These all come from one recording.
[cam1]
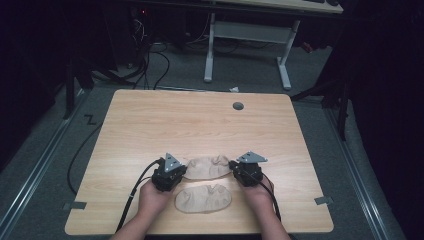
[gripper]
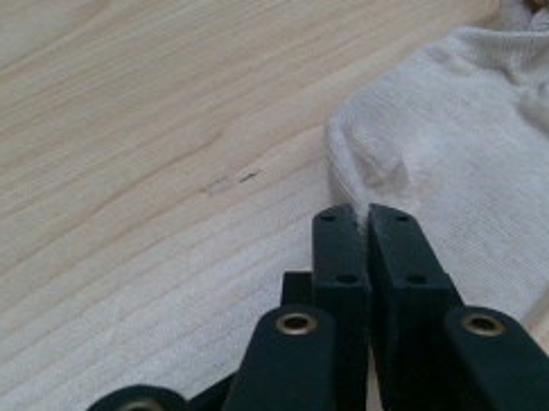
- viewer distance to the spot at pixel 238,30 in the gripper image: 198 millimetres
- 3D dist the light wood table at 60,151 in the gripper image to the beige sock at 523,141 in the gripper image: 150 millimetres
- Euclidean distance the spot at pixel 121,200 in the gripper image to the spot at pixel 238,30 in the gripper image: 87 millimetres
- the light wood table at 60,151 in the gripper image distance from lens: 166 millimetres
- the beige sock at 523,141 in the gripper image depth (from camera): 153 millimetres
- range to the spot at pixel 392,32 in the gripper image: 193 millimetres
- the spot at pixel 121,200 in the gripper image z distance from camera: 153 millimetres
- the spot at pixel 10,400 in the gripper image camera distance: 121 millimetres
